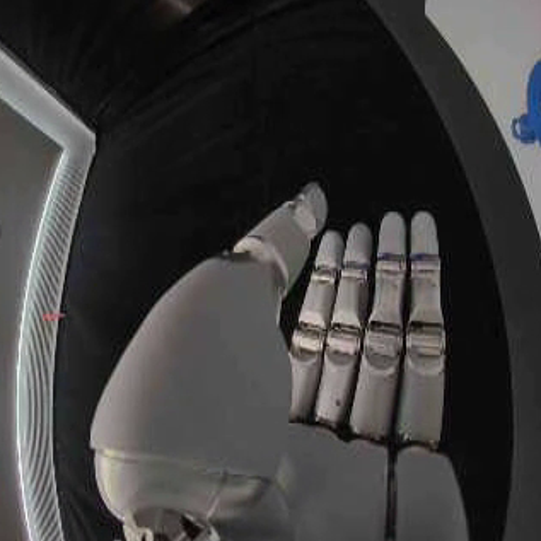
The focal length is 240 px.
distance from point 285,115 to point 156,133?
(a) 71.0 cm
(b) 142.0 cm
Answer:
(a) 71.0 cm
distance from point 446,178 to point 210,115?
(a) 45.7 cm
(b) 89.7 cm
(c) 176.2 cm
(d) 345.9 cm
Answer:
(b) 89.7 cm
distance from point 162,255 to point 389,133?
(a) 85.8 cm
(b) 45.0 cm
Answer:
(a) 85.8 cm
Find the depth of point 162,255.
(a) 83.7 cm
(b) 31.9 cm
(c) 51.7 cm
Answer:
(a) 83.7 cm
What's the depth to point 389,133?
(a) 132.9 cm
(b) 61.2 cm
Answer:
(b) 61.2 cm
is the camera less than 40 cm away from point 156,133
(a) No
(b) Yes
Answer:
(a) No
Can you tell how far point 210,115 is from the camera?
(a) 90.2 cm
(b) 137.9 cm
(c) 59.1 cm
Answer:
(a) 90.2 cm
